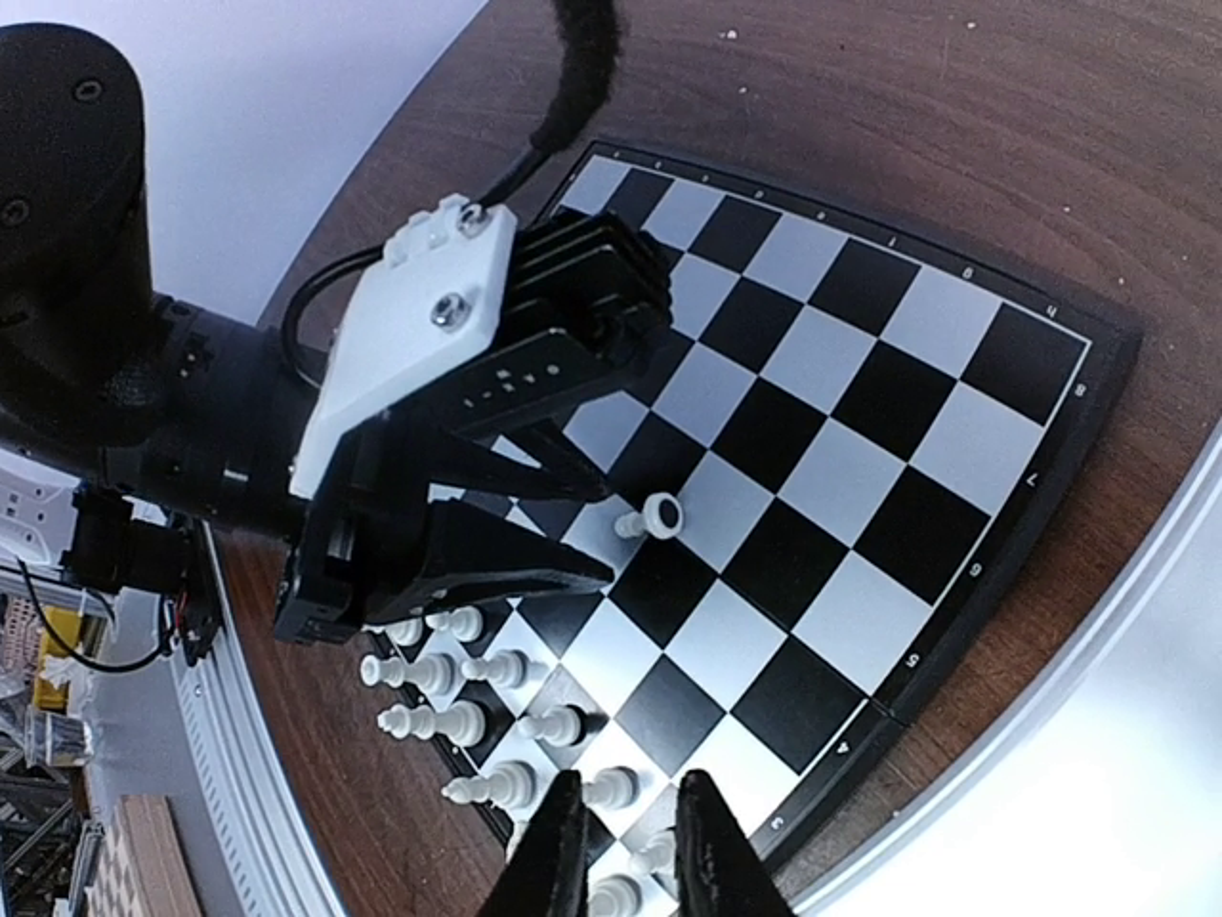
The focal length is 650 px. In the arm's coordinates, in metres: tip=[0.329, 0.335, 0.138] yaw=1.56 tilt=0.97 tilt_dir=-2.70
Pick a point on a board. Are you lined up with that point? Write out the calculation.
Board: pixel (867, 411)
Going straight down, the gripper lands at: (824, 755)
Gap right in the picture ≈ 0.028 m
Gap up in the picture ≈ 0.104 m
Picture right, in the arm's axes = (cos(yaw), sin(yaw)) = (cos(1.56), sin(1.56)) = (0.011, 1.000)
Picture up, in the arm's axes = (-sin(yaw), cos(yaw)) = (-1.000, 0.011)
Move = gap right × picture right + gap up × picture up = 0.028 × (0.011, 1.000) + 0.104 × (-1.000, 0.011) = (-0.104, 0.029) m
Target = tip + move = (0.329, 0.335) + (-0.104, 0.029) = (0.225, 0.364) m
Length of the move = √((-0.104)² + 0.029²) = 0.108 m
Lined up (within 0.02 m)? 0.108 ≥ 0.02, so no
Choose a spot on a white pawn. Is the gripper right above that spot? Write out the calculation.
White pawn: pixel (659, 520)
Going straight down, the gripper lands at: (824, 755)
Gap right in the picture ≈ -0.048 m
Gap up in the picture ≈ 0.082 m
Picture right, in the arm's axes = (cos(yaw), sin(yaw)) = (cos(1.56), sin(1.56)) = (0.011, 1.000)
Picture up, in the arm's axes = (-sin(yaw), cos(yaw)) = (-1.000, 0.011)
Move = gap right × picture right + gap up × picture up = -0.048 × (0.011, 1.000) + 0.082 × (-1.000, 0.011) = (-0.083, -0.047) m
Target = tip + move = (0.329, 0.335) + (-0.083, -0.047) = (0.246, 0.288) m
Length of the move = √((-0.083)² + (-0.047)²) = 0.095 m
Lined up (within 0.02 m)? 0.095 ≥ 0.02, so no
